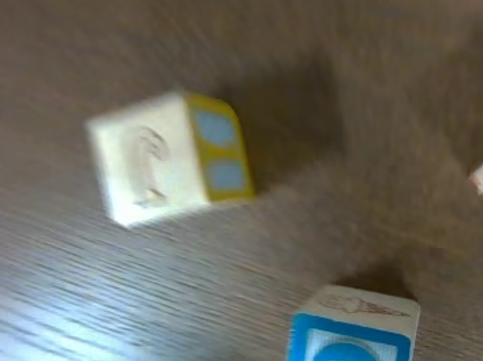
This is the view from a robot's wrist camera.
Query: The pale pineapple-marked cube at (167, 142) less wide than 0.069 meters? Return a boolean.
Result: True
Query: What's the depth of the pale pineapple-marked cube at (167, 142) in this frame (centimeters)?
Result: Roughly 11.7 centimeters.
